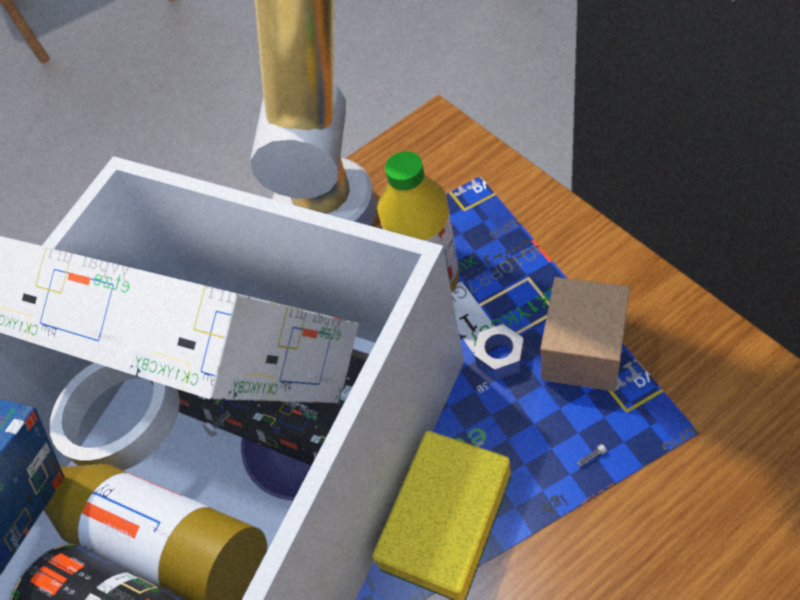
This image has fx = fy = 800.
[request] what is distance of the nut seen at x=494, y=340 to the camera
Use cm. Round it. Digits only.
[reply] 70
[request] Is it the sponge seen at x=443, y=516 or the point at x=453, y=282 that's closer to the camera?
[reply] sponge seen at x=443, y=516
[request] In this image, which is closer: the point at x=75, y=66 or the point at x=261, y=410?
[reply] point at x=261, y=410
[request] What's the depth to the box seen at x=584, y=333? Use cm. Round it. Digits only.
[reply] 64
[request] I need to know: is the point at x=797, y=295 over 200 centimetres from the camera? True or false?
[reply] false
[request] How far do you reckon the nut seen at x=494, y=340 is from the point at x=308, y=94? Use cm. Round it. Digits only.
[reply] 26
